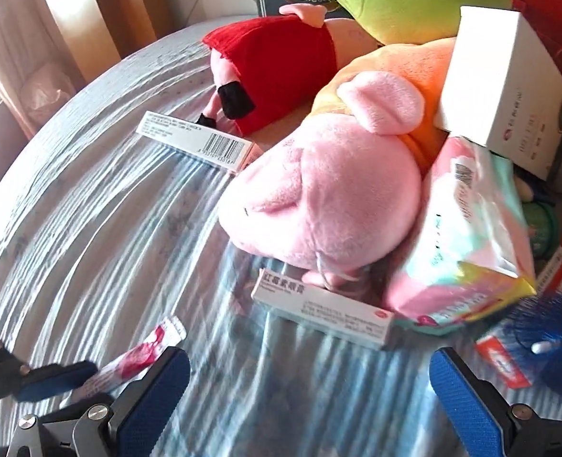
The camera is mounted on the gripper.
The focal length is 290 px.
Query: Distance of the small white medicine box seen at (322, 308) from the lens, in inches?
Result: About 5.4 inches
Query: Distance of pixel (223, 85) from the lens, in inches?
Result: About 8.2 inches
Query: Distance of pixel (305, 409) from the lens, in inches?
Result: About 5.3 inches
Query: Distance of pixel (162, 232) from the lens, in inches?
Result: About 8.4 inches
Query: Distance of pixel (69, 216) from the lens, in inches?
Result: About 9.8 inches
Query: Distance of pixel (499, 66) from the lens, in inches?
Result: About 3.5 inches
